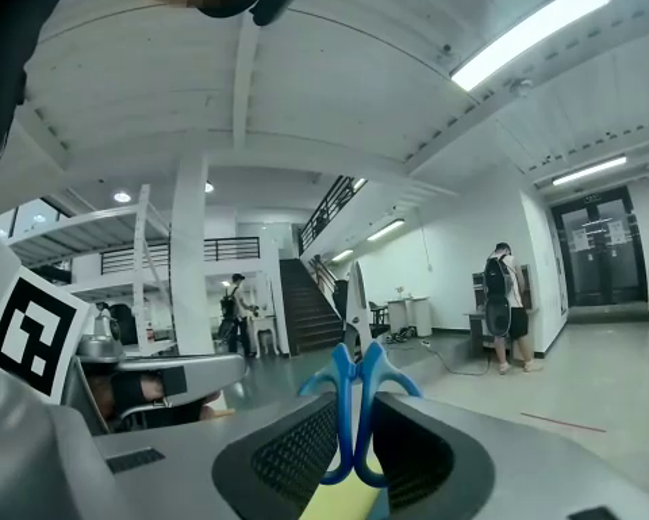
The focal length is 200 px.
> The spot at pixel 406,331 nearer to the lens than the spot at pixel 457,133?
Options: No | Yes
No
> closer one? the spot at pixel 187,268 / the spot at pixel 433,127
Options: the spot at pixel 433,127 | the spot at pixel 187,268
the spot at pixel 187,268
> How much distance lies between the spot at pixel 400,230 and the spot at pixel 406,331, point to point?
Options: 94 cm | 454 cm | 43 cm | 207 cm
207 cm
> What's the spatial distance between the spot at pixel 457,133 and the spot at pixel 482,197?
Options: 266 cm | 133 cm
133 cm
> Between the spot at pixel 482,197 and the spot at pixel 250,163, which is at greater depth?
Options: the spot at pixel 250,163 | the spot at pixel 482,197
the spot at pixel 482,197
